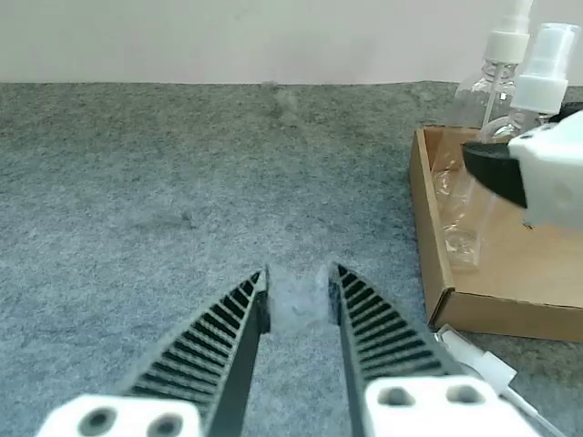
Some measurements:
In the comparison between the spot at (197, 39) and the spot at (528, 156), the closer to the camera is the spot at (528, 156).
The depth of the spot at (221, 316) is 11.3 centimetres.
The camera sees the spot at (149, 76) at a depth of 44.2 centimetres.
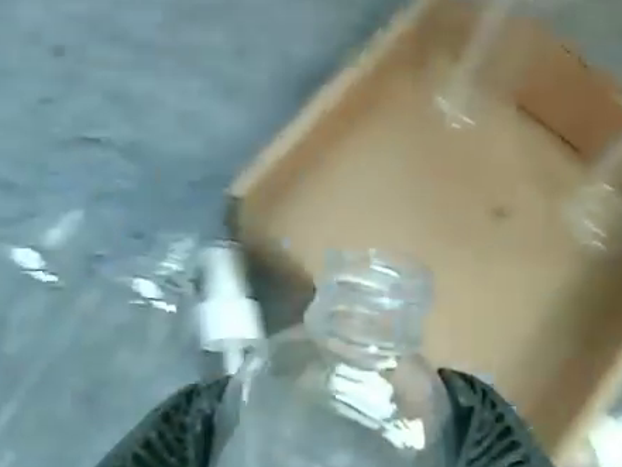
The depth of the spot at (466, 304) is 27.1 centimetres.
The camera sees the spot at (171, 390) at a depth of 24.7 centimetres.
